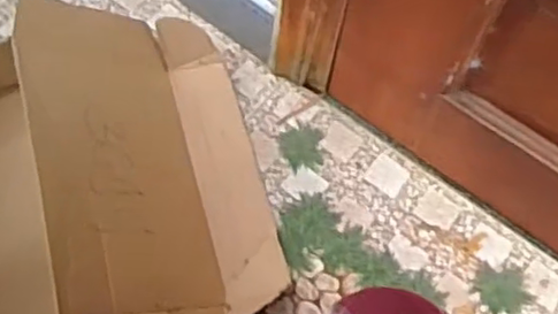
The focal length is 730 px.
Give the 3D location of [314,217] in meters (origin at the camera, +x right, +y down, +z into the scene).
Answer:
(0.039, 0.067, 0.818)

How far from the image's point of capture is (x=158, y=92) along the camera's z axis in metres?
0.84

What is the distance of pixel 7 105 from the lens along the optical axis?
2.617 ft

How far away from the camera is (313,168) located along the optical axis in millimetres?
842

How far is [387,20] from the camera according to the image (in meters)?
0.71

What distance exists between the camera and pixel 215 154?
82.9cm

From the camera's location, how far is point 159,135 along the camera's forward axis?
0.81 metres

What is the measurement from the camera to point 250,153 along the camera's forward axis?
2.747 ft

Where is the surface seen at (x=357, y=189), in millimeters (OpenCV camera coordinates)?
(88, 36, 838)

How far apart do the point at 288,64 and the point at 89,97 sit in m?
0.23

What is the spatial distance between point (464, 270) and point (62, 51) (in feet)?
1.62

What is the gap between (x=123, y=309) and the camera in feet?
2.21

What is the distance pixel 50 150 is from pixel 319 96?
33.6cm

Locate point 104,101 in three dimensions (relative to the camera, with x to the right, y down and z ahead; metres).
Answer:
(-0.191, -0.060, 0.783)

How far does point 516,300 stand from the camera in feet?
2.61

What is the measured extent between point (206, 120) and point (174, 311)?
23.5cm

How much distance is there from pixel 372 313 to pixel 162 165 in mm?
317

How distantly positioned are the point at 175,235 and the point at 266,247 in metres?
0.11
